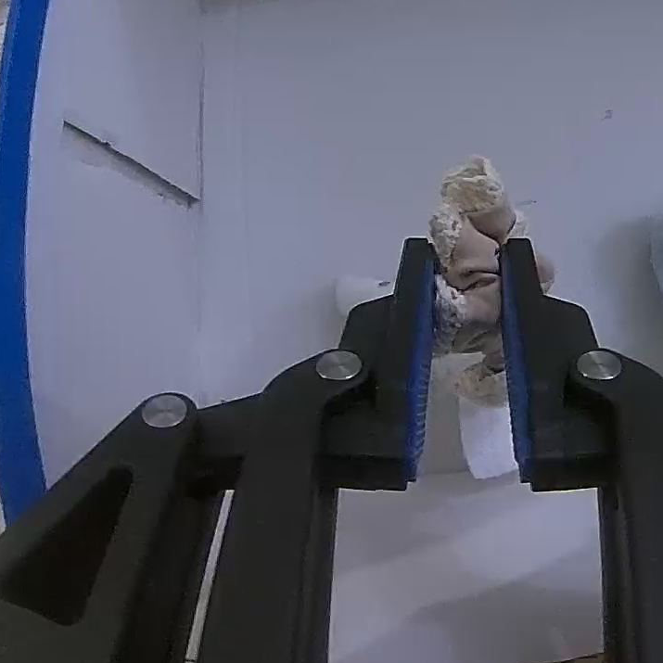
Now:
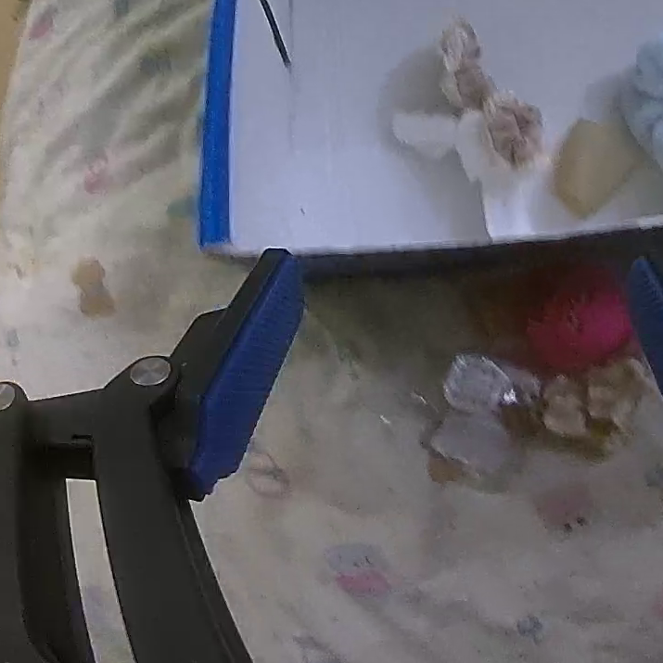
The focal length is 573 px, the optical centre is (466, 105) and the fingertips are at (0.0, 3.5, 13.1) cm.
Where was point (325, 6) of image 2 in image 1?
[244, 115]
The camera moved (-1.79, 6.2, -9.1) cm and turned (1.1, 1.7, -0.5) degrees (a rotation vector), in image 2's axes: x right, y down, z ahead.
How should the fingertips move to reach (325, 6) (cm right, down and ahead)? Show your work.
Same point in image 1: (244, 115)
Lens distortion: small
Corrected for the turn = (244, 115) rotated by (-1.1, -1.7, 0.5) degrees = (224, 124)
Shift in y = 124 - 6 = 118 px
Pixels from centre = 124 - 105 = 19 px
Depth = (focal length * move down - pixels from centre * move ahead) / shift = (573 * 6.2 - 19 * (-9.1)) / 118 = (3552.6 - (-172.9)) / 118 = 3725.5 / 118 = 31.6 cm
Right of the camera ≈ -8.0 cm
Down from the camera ≈ -5.6 cm
From the fingertips = (right, down, depth) - fingertips = (-8.0, -5.6, 31.6) - (0.0, 3.5, 13.1) = (-8.0, -9.1, 18.5) cm
Between the fingers? no
